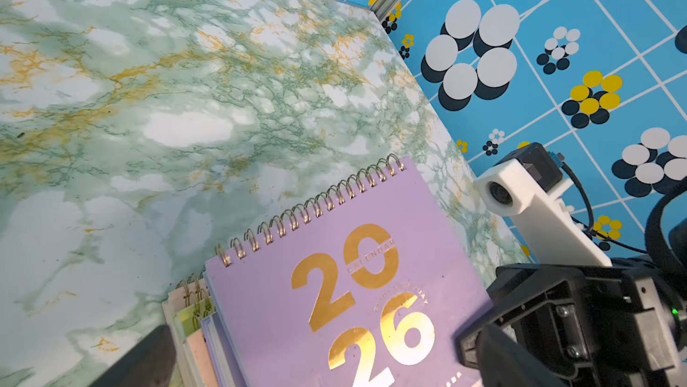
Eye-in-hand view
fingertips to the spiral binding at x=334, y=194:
4 inches.
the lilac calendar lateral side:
Right.
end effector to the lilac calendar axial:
3 inches.
